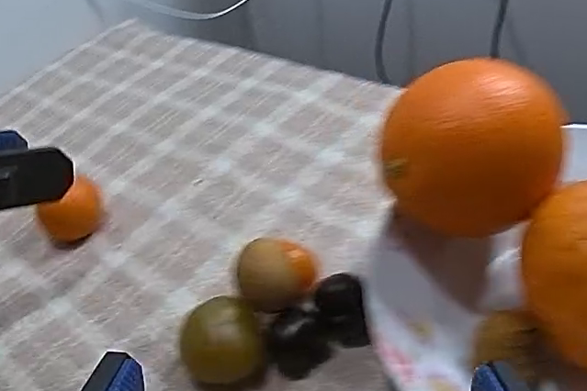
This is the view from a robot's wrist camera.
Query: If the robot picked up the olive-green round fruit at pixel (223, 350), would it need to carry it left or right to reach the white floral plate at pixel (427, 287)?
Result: right
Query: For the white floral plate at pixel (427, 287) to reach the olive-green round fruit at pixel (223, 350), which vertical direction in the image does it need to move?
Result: down
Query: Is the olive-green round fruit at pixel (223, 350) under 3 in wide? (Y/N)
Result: Y
